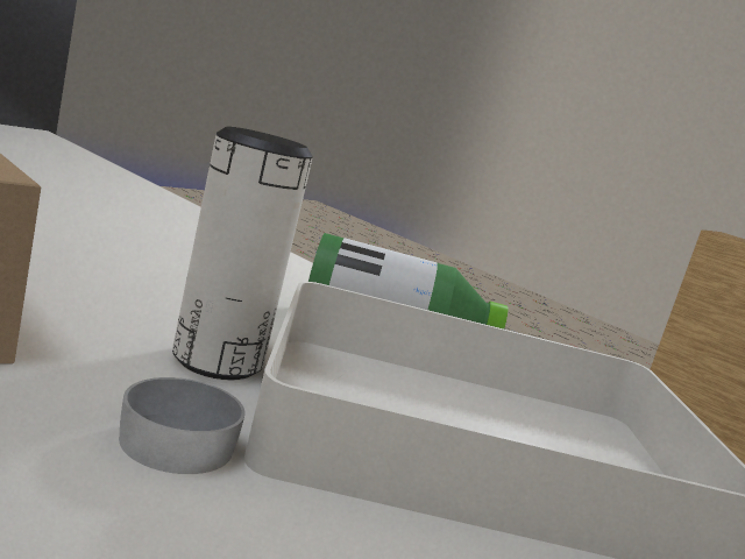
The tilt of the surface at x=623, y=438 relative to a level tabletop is 0°.
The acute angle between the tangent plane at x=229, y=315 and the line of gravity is 0°.
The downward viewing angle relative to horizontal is 14°.
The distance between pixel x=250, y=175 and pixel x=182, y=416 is 12.5 centimeters.
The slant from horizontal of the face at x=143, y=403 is 86°.
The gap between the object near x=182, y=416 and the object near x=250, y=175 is 5.0 centimeters.
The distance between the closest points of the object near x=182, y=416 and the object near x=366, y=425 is 0.4 centimeters.
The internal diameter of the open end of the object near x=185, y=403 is 5.0 centimeters.
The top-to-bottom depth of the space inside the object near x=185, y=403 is 1.8 centimeters.
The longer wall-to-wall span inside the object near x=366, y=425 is 23.5 centimeters.
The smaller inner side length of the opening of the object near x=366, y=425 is 17.7 centimeters.
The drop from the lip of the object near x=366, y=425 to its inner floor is 4.1 centimeters.
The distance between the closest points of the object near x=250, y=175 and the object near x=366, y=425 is 0.7 centimeters.
